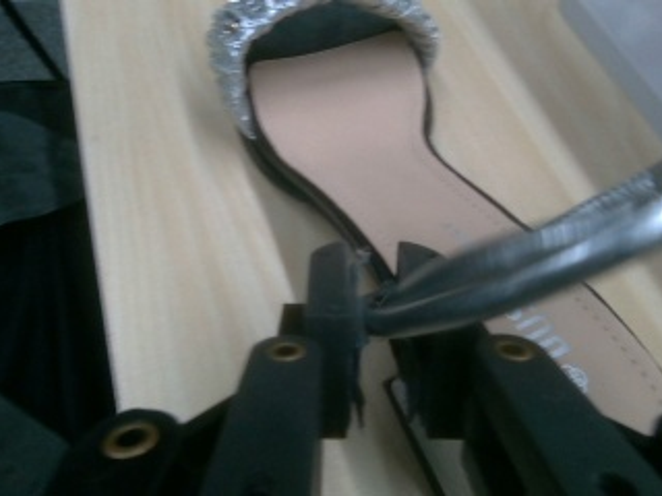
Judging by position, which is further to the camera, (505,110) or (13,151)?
(13,151)

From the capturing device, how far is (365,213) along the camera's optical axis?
0.548 feet

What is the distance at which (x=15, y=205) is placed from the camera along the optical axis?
238 mm

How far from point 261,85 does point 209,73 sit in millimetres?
32

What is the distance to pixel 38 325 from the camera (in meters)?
0.22

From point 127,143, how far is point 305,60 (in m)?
0.08

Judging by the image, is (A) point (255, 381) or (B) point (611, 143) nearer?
(A) point (255, 381)

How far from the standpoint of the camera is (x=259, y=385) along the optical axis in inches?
2.45

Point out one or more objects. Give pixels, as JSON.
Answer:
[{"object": "silver strap", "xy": [565, 249]}]

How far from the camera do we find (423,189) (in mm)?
179

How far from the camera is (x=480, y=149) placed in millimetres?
203

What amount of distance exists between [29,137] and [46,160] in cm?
2.0

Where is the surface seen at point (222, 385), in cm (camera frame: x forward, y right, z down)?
(14.3, -3.4, 4.4)

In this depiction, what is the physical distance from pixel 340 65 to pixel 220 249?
0.319 feet

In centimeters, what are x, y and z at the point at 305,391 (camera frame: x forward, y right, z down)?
(6.1, -0.3, 2.0)

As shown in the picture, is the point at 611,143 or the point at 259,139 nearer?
the point at 259,139

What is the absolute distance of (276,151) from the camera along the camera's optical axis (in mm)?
174

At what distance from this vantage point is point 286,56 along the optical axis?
0.628 ft
